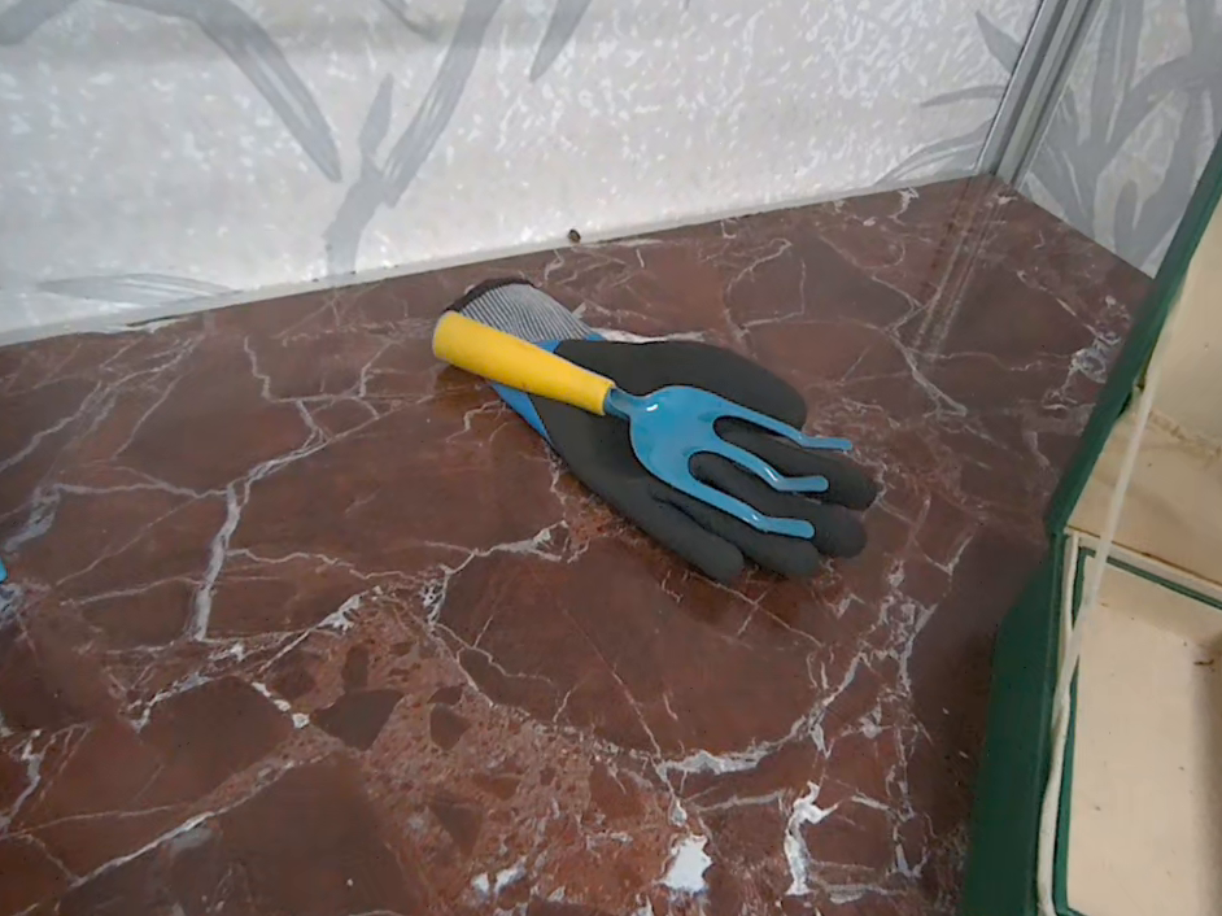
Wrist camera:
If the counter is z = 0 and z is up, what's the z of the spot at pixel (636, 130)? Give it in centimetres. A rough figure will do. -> 5
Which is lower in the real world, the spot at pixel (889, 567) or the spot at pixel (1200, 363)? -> spot at pixel (889, 567)
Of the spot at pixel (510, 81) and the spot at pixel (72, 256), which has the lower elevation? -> spot at pixel (72, 256)
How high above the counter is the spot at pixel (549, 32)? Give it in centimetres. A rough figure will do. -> 11
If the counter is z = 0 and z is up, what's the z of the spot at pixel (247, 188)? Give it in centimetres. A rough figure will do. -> 4
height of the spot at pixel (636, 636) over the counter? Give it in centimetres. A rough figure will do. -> 0
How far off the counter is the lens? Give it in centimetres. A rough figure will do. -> 29
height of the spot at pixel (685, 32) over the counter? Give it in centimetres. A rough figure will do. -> 11
